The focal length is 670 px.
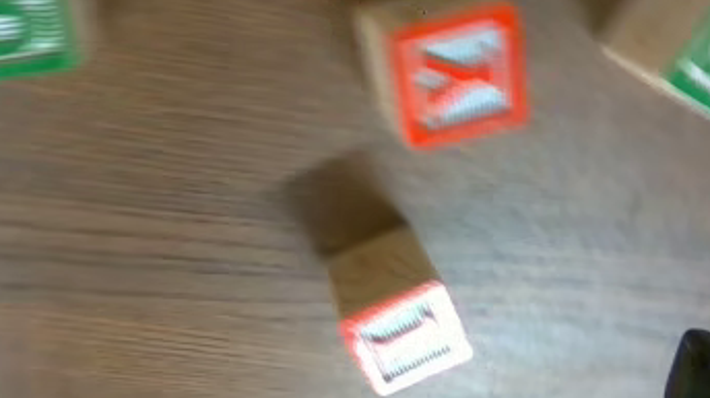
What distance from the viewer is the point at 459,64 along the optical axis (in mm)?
155

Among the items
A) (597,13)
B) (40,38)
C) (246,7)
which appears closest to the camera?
(40,38)

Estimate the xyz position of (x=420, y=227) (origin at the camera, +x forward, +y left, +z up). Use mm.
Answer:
(211, -19, -9)

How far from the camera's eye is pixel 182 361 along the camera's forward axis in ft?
0.71

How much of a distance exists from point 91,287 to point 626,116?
0.552ft

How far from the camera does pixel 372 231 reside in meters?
0.21

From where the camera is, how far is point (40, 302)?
196 millimetres

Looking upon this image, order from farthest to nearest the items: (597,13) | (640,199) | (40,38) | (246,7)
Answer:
(640,199)
(597,13)
(246,7)
(40,38)

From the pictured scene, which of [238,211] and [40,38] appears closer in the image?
[40,38]

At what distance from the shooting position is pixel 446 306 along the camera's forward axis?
0.19m

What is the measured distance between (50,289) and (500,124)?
13.7 cm

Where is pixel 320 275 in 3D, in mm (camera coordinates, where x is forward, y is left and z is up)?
(211, 11, -23)

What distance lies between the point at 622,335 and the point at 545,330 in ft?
0.10

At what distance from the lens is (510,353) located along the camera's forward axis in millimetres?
243

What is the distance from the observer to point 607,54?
0.19m

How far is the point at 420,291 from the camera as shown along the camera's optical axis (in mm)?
184

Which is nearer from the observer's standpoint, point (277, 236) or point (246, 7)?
point (246, 7)

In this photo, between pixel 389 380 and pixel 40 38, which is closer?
pixel 40 38

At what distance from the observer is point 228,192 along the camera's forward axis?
0.629 ft

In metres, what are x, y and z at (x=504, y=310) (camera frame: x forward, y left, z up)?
(0.233, -0.049, -0.037)

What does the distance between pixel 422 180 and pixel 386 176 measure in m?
0.01

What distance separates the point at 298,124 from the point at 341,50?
0.95 inches

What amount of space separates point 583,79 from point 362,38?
6.7cm
